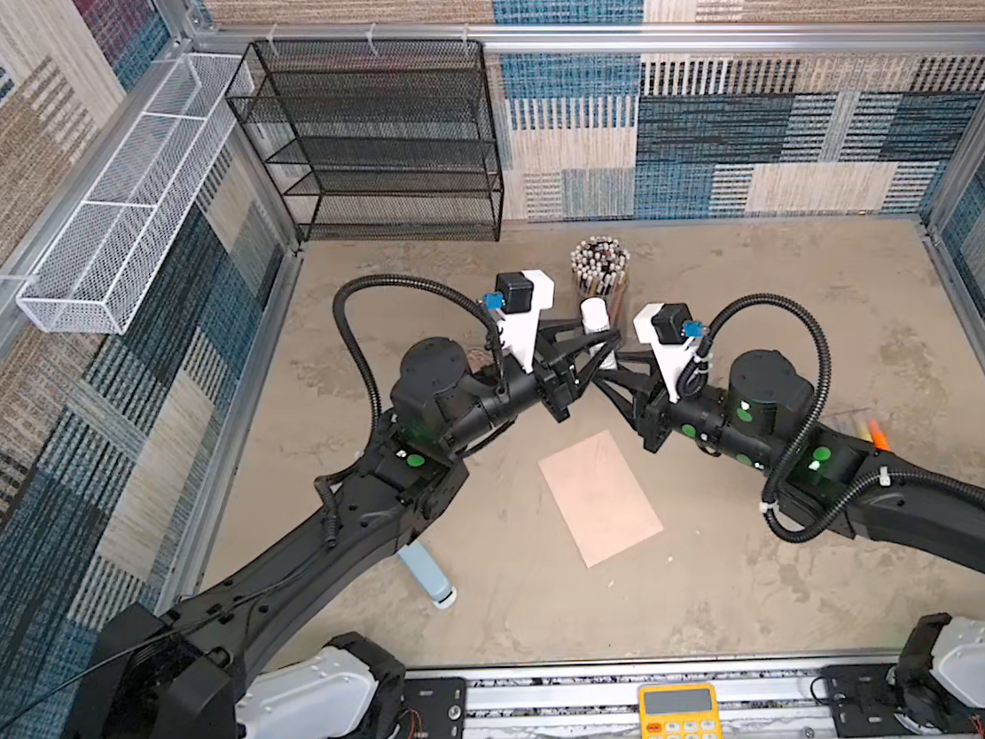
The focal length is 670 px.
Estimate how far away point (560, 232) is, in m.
1.24
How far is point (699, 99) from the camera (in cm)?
107.5
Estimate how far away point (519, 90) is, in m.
1.05
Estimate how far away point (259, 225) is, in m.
1.17
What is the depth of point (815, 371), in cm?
56.9
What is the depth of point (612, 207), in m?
1.23
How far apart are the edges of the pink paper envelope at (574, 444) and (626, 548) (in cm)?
15.8
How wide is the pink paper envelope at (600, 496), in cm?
10.9
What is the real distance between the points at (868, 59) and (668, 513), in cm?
73.1
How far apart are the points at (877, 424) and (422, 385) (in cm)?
68.5
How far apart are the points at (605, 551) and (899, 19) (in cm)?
84.5
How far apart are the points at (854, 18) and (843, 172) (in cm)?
29.9
